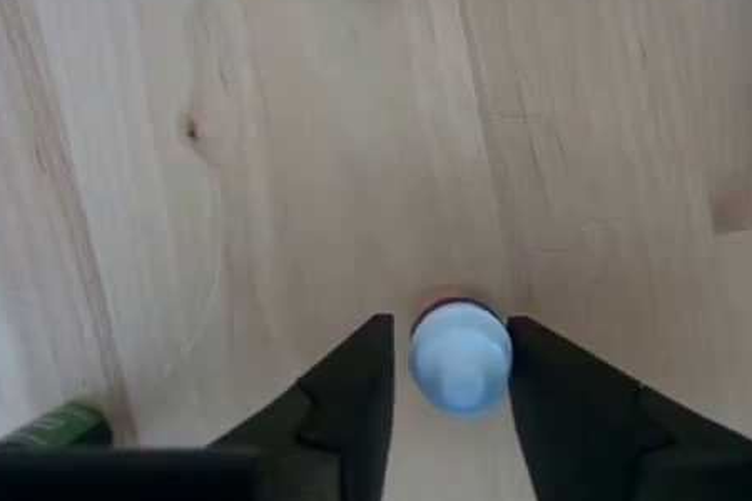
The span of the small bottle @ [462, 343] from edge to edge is 0.017 m.
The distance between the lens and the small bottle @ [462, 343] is 0.089 m.
